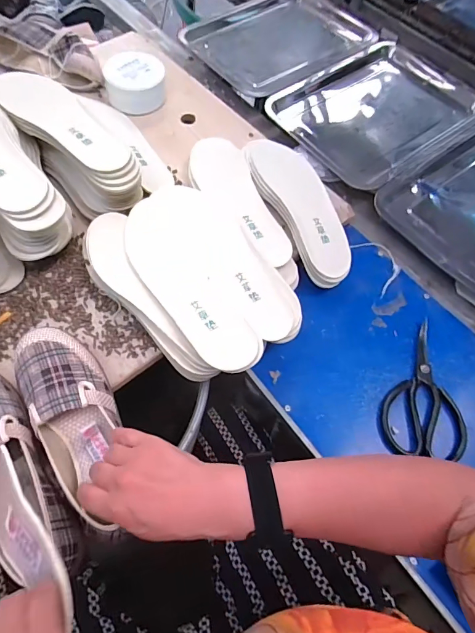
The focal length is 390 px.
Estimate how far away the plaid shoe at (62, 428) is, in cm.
41.5
